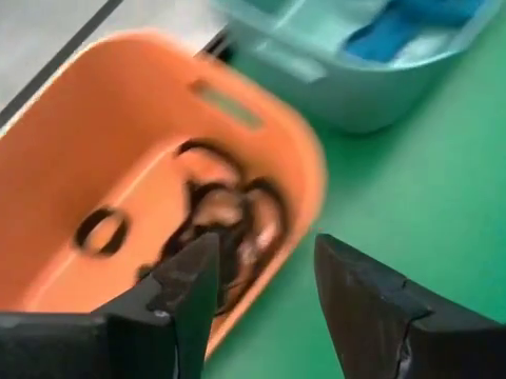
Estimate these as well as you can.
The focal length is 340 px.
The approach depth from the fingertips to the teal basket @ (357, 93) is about 125 mm.
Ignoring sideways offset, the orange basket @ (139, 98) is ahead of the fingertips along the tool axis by 179 mm.
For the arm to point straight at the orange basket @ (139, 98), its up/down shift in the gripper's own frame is 34 mm up.
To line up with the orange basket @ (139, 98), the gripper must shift left.
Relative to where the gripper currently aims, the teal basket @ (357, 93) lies 70 mm to the right and 41 mm up.
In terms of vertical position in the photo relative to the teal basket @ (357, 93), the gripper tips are further down.
